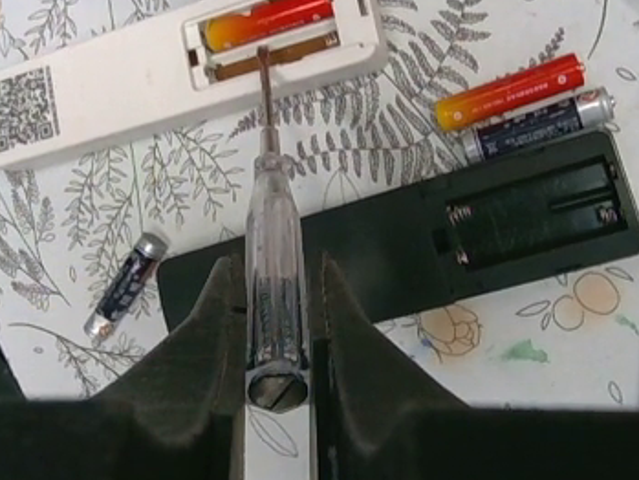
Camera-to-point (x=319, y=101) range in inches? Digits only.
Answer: 9.3
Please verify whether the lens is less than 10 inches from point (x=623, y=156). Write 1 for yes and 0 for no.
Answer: 1
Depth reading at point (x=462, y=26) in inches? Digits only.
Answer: 8.7
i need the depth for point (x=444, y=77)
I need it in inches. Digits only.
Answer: 8.8
